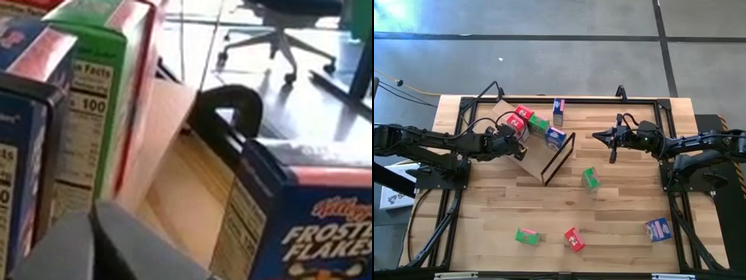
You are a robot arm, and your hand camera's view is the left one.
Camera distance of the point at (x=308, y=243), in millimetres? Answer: ~302 millimetres
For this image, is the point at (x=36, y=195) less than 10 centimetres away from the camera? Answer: No
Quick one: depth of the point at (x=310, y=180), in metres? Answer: ~0.290 metres
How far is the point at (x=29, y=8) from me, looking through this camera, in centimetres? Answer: ~34.9 centimetres
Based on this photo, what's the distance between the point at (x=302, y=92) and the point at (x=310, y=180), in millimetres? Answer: ~3274 millimetres
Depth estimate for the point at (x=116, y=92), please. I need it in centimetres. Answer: ~29.4 centimetres
